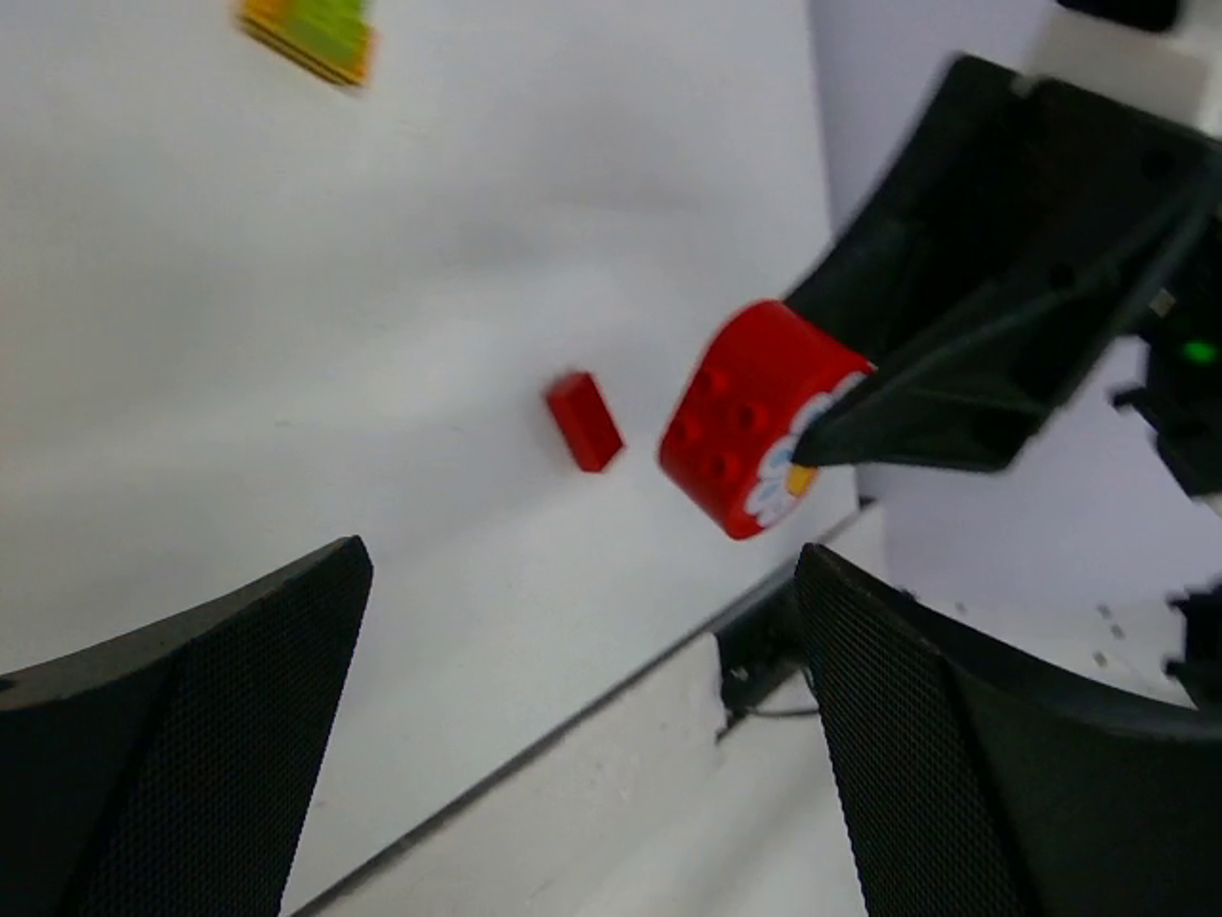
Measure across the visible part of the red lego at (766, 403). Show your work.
Real size: about 5.8 cm
Opposite edges: (706, 511), (811, 325)
Size in pixels = sqrt((811 - 706)^2 + (511 - 325)^2) = 214 px
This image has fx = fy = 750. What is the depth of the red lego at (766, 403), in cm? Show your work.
Depth = focal length * real size / size in pixels = 750 * 5.8 / 214 = 20.3 cm
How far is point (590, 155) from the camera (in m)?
0.53
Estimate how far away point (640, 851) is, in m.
0.58
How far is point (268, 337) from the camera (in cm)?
35.8
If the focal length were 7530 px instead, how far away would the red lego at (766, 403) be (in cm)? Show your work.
Depth = focal length * real size / size in pixels = 7530 * 5.8 / 214 = 204.1 cm
